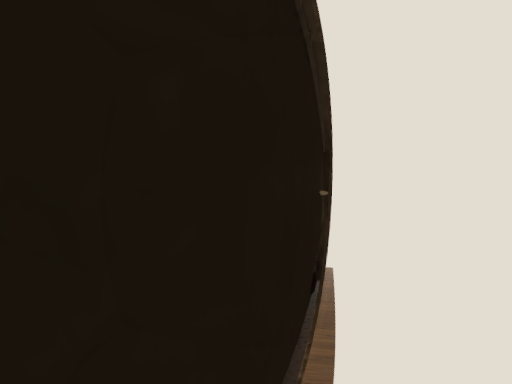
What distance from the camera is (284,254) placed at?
63.1 centimetres

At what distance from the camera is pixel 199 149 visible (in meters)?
0.20

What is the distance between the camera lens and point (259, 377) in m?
0.46

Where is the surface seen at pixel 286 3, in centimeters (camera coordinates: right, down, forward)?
(14.9, -92.4, 64.6)

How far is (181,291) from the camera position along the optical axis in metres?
0.17

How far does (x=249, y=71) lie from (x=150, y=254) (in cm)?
32.2

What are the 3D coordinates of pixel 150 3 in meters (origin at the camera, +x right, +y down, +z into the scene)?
(-0.094, -0.167, 0.099)

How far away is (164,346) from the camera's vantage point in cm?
14.0

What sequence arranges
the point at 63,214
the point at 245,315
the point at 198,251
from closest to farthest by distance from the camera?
the point at 63,214
the point at 198,251
the point at 245,315

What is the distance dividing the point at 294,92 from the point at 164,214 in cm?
74.2

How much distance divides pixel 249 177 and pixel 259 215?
90 millimetres

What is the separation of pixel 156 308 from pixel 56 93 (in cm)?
18.1

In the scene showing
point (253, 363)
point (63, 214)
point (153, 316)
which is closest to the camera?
point (63, 214)

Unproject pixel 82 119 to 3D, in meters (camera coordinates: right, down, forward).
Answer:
(-0.106, -0.044, 0.082)

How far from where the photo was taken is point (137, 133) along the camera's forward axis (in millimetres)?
125

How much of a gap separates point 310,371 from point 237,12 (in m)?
2.28

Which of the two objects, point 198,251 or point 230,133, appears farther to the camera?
point 230,133

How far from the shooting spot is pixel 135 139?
124mm

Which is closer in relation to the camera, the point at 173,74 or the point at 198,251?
the point at 173,74

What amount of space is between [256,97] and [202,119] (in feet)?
0.60

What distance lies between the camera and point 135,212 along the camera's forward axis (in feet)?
0.42

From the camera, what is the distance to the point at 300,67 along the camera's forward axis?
3.022ft

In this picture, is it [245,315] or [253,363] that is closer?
[245,315]
